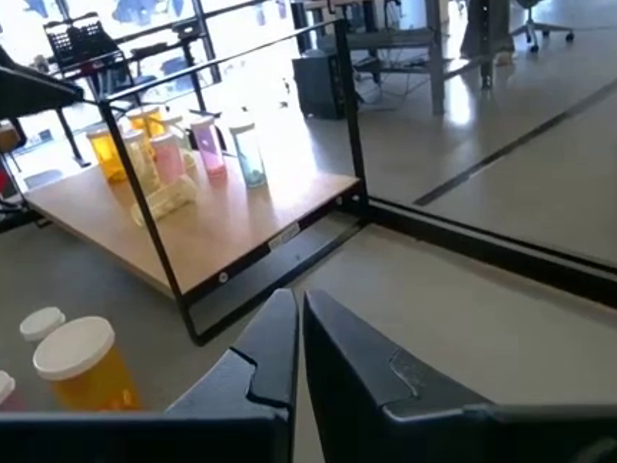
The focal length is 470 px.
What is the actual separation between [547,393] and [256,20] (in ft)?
13.999

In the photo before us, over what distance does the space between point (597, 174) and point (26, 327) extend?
2320 mm

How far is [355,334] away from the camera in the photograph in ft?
0.269

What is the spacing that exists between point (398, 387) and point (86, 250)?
0.522 meters

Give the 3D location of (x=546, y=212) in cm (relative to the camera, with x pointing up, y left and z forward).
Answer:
(7.3, -93.2, 193.1)

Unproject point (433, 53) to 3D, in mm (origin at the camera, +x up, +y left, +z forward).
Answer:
(1161, -805, 3134)

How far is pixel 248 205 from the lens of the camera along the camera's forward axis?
424 mm

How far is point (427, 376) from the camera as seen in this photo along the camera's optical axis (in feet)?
0.225

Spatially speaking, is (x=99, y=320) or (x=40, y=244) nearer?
(x=99, y=320)

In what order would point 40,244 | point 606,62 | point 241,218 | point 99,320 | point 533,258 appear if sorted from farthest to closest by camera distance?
point 606,62 > point 40,244 > point 241,218 > point 533,258 > point 99,320

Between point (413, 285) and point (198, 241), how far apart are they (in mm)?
174

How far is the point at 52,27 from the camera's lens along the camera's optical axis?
3.042 meters

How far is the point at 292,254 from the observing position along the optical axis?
42.1 cm

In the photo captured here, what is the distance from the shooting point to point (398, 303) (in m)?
0.341

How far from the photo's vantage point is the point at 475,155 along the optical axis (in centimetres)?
250.7

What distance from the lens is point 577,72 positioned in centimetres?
330.7

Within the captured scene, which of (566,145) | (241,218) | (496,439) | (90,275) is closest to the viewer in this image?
(496,439)

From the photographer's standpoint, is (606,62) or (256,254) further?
(606,62)

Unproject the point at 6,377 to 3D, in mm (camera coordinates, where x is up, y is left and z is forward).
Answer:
(-82, 169, 243)

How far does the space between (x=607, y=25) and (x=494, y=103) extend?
1734mm

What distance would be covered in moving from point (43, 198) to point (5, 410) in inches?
15.16

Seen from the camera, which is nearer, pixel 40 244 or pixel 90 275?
pixel 90 275

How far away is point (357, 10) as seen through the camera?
3.763 meters
